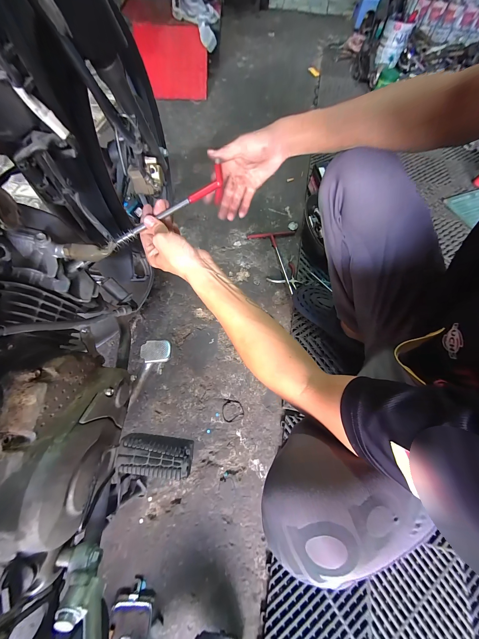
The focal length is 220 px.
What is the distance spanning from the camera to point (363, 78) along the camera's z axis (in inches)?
48.49

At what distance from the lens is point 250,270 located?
77.6 cm

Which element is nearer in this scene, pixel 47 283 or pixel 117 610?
pixel 47 283

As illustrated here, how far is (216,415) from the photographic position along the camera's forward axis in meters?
0.58

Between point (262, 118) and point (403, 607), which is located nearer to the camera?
point (403, 607)

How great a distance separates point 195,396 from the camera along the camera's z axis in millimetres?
604

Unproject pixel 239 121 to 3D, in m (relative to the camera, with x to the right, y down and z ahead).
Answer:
(0.001, -0.994, 1.117)

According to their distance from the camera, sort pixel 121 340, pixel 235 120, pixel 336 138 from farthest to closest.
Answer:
pixel 235 120, pixel 121 340, pixel 336 138

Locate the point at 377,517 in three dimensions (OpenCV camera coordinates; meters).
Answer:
(0.123, 0.176, 0.197)

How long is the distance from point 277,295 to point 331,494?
589mm

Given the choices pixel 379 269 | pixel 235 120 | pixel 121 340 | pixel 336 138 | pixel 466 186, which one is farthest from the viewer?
pixel 235 120

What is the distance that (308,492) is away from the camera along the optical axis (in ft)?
0.67

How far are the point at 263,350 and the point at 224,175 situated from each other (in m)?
0.34

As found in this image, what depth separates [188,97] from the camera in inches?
49.14

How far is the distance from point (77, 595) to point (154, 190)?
26.76 inches

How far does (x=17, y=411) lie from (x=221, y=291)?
0.26 m

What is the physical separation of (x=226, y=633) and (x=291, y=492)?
46.3cm

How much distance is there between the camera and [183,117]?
1.15 m

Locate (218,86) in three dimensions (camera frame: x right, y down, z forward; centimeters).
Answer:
(-12.3, -137.4, 130.6)

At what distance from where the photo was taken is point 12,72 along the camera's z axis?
0.19 metres

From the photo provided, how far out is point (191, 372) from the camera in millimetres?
628

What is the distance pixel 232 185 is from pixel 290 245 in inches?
18.38

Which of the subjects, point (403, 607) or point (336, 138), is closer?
point (336, 138)
